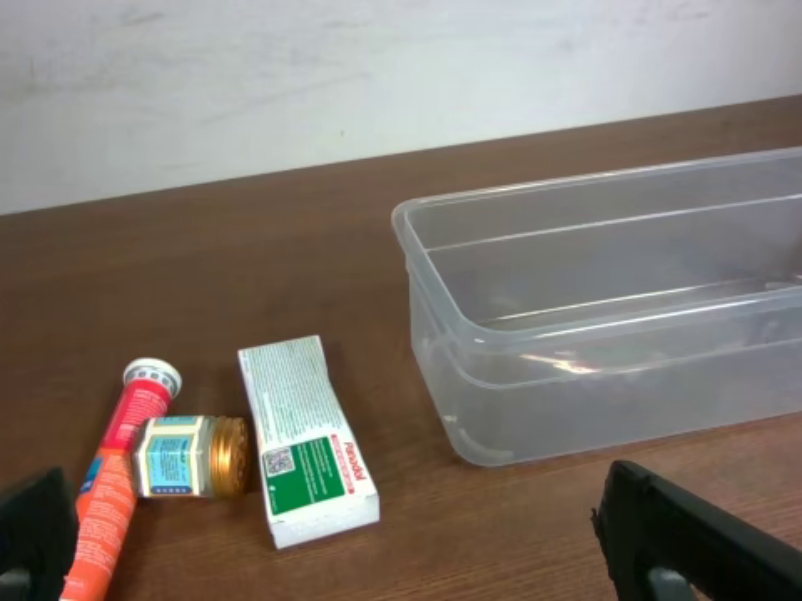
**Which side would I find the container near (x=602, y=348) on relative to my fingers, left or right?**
Right

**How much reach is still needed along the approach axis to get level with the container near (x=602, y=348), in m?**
Around 0.130 m

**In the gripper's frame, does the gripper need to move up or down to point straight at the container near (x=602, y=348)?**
Down

